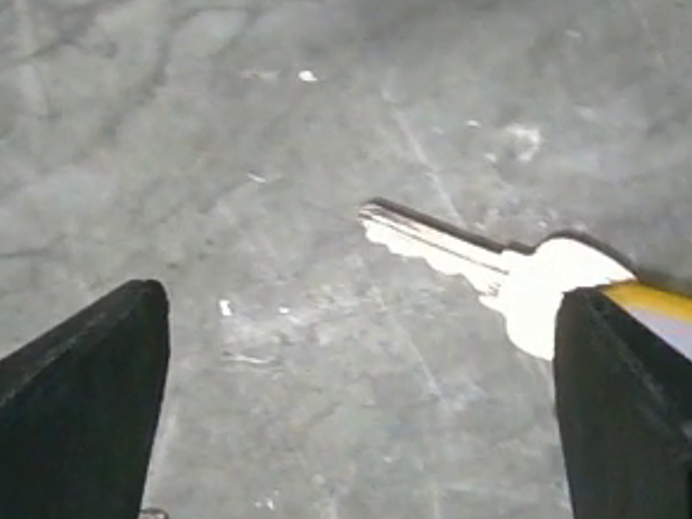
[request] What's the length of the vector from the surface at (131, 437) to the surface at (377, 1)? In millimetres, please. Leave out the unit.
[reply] 88
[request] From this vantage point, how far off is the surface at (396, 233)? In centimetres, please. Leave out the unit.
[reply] 19.7
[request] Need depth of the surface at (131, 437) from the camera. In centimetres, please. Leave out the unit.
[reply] 12.9
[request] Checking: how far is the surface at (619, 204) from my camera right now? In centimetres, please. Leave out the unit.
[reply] 18.0
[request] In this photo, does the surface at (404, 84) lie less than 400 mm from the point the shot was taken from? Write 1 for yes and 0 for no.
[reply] 1
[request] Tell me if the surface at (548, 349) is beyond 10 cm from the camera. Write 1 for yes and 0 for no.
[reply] 1
